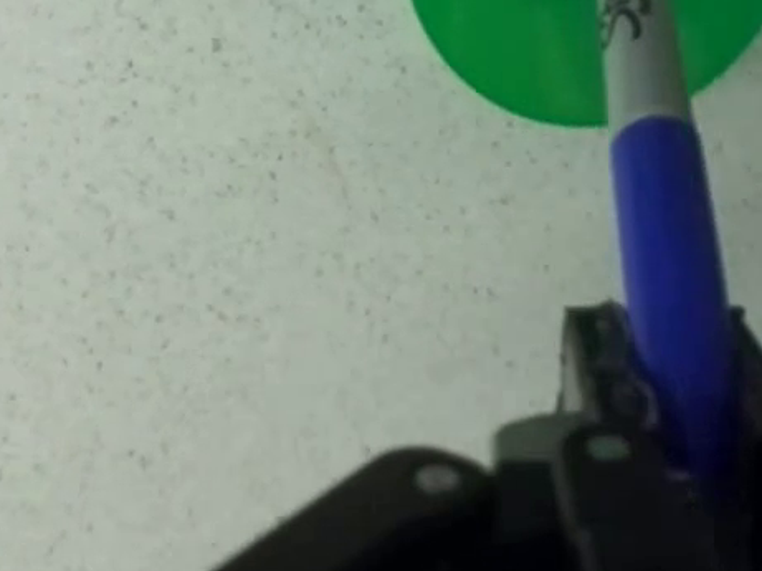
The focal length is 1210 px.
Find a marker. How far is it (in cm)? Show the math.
Pixel: (655, 149)
Opposite edges: (610, 146), (696, 133)
Size in pixels = √((696 - 610)² + (146 - 133)²) = 87 px
Actual size ≈ 1.2 cm
Distance from the camera = focal length · actual size / size in pixels = 1210 · 1.2 / 87 = 16.7 cm
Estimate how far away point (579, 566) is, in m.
0.100
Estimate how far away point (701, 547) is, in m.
0.103
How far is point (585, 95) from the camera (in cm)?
27.6
